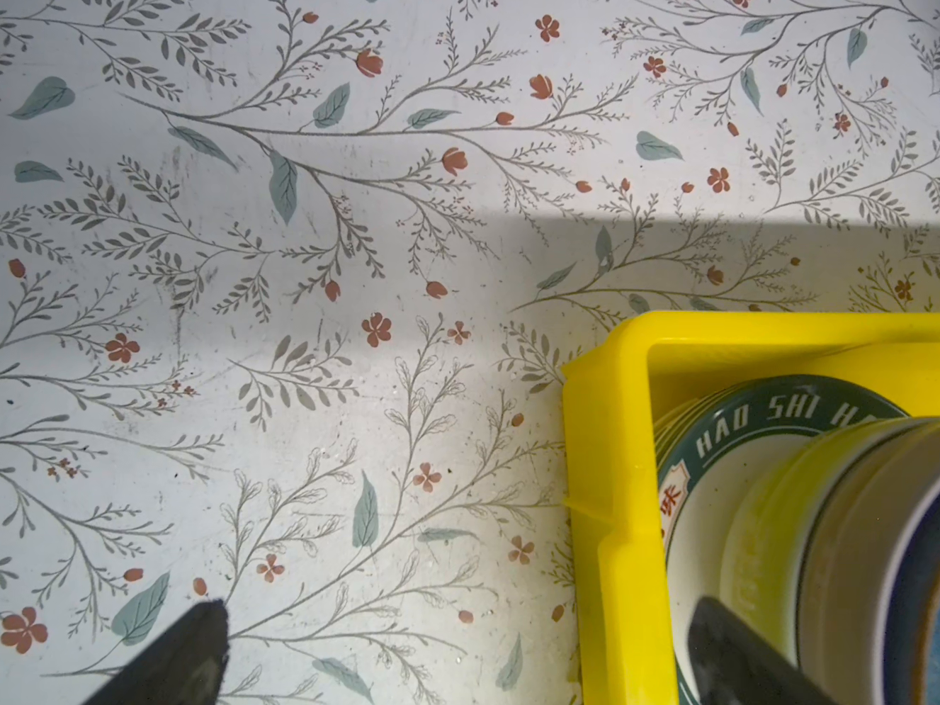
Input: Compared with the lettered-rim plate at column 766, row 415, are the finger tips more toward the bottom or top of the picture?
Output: bottom
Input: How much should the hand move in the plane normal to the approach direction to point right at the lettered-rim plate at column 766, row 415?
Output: right: 16.1cm and down: 4.6cm
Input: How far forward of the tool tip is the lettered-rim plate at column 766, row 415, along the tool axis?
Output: about 13.9cm
